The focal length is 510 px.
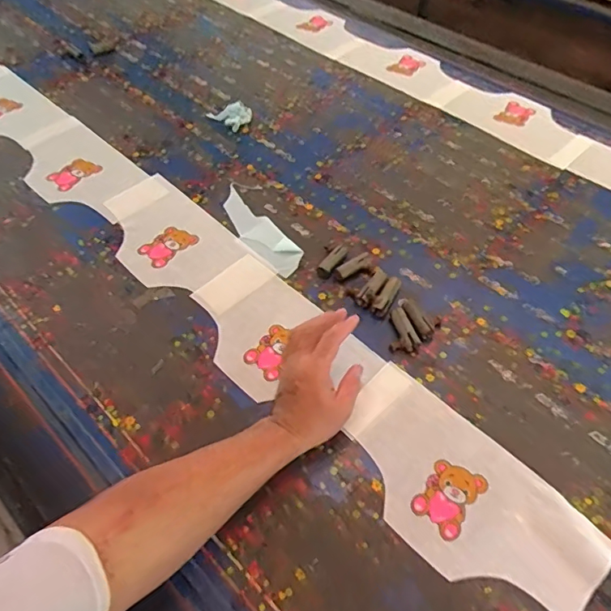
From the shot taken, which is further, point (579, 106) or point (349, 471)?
point (579, 106)

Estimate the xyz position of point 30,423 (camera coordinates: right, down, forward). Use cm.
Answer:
(-37.2, 15.9, 69.1)

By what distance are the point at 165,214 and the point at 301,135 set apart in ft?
1.061

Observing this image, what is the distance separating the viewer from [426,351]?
72.3cm

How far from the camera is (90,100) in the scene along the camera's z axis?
111.7 centimetres

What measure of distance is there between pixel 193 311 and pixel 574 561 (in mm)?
571

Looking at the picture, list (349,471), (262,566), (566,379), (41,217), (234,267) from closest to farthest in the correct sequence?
1. (262,566)
2. (349,471)
3. (566,379)
4. (234,267)
5. (41,217)

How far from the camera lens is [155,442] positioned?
0.647m

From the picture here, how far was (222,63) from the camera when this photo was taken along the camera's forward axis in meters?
1.197

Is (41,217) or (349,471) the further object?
(41,217)

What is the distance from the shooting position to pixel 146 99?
41.57 inches

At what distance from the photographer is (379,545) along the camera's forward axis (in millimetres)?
571

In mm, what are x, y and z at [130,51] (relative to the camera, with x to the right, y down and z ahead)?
(-403, -584, 1174)

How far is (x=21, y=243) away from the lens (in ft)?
2.794

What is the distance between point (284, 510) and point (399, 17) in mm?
1259

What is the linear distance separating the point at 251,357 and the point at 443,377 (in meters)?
0.267

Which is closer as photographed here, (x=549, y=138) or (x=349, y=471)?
(x=349, y=471)

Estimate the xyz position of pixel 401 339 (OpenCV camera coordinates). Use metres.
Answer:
(0.137, 0.049, 0.730)

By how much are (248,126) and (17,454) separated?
2.328ft

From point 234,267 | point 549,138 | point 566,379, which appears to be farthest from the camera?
point 549,138

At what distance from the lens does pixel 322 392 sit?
0.575 metres

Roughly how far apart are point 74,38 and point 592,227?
3.782 ft

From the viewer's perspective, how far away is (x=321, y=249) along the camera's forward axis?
834 millimetres
